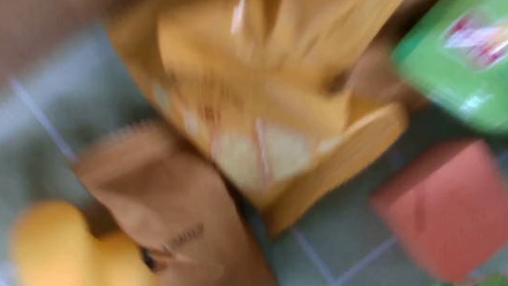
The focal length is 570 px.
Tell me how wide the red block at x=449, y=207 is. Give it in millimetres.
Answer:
44 millimetres.
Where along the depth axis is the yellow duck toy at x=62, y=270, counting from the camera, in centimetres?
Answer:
18.7 centimetres.
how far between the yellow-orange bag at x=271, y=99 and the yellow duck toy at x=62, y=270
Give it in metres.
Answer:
0.088 metres.
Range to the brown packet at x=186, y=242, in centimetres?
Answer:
19.1 centimetres.
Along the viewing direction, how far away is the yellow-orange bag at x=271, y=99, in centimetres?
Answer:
18.0 centimetres.
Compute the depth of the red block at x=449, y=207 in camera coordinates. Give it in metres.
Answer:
0.207 metres.
